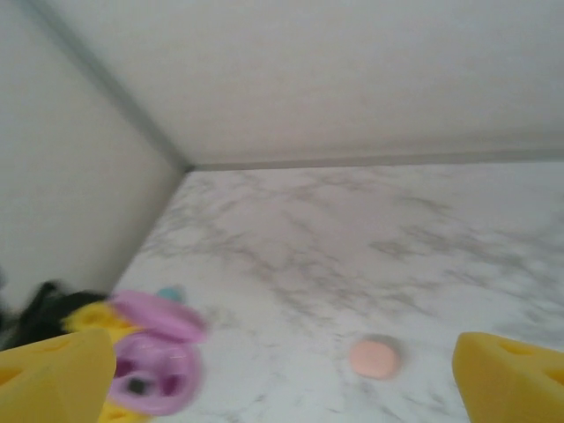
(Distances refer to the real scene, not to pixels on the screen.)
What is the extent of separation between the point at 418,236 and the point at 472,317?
13.6 cm

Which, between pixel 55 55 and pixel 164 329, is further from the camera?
pixel 55 55

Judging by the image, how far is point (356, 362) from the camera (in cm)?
42.1

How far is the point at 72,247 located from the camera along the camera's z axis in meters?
0.762

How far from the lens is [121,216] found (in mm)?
852

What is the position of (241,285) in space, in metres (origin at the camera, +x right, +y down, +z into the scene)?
(-0.071, 0.125, 0.612)

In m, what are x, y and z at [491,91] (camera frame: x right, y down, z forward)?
(0.289, -0.170, 0.477)

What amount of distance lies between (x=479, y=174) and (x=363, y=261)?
0.728 ft

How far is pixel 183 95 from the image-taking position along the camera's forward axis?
2.423ft

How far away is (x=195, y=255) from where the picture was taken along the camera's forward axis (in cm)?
71.8

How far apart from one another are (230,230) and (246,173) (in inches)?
6.42

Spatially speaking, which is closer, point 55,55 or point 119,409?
point 119,409

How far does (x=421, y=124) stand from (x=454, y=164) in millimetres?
83

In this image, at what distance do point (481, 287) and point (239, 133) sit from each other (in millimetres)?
559

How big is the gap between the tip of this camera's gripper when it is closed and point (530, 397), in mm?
54

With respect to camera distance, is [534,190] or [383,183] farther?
[383,183]

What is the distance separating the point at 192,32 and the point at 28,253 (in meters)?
0.537

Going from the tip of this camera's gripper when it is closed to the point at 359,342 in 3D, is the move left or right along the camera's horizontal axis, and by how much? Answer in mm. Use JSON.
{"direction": "right", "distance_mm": 101}

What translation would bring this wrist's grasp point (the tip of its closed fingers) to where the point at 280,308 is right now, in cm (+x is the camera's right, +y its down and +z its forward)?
(-0.3, 11.3, 45.2)

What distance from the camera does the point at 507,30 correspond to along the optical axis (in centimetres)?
40.8

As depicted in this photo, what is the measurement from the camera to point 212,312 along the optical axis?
0.605 m

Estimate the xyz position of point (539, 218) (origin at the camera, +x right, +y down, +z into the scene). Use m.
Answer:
(0.334, 0.006, 0.447)

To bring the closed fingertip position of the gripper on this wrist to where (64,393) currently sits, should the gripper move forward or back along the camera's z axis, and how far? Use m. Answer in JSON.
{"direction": "back", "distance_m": 0.018}

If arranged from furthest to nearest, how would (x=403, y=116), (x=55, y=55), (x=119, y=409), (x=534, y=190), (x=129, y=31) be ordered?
1. (x=55, y=55)
2. (x=129, y=31)
3. (x=403, y=116)
4. (x=534, y=190)
5. (x=119, y=409)

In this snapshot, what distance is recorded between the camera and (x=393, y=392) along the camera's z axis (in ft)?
1.329

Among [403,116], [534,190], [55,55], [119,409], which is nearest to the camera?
[119,409]

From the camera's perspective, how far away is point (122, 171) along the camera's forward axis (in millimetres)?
847
